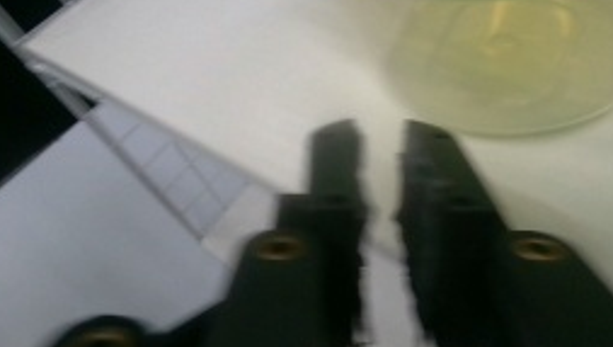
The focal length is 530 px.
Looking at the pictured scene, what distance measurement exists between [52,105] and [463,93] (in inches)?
21.14

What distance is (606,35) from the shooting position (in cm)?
14.6

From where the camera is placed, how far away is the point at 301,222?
8.0cm

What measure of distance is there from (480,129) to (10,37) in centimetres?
21.2

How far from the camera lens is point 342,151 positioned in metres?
0.096

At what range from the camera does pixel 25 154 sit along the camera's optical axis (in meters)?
0.570

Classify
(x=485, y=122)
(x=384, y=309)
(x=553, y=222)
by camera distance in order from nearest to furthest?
1. (x=553, y=222)
2. (x=485, y=122)
3. (x=384, y=309)

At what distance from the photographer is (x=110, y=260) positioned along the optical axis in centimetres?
41.7

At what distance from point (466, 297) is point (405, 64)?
10.0 cm

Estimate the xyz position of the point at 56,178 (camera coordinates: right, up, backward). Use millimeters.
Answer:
(-229, -4, -494)

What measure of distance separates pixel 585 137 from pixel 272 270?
0.099 metres

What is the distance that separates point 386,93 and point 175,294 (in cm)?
27.5

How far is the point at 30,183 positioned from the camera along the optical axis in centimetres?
50.1

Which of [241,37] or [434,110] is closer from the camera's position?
[434,110]

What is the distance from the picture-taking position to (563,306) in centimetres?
5.9

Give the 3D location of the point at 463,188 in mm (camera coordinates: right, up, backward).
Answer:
(24, -2, -81)

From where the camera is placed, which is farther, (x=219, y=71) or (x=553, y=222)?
(x=219, y=71)

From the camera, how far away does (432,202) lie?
0.261 ft

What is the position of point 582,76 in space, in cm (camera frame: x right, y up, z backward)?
(7.6, 2.7, -14.0)

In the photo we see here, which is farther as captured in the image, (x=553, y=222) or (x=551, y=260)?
(x=553, y=222)

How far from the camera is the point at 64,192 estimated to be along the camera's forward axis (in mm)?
479

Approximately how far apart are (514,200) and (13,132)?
558 mm

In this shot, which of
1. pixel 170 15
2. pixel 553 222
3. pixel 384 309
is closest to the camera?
pixel 553 222
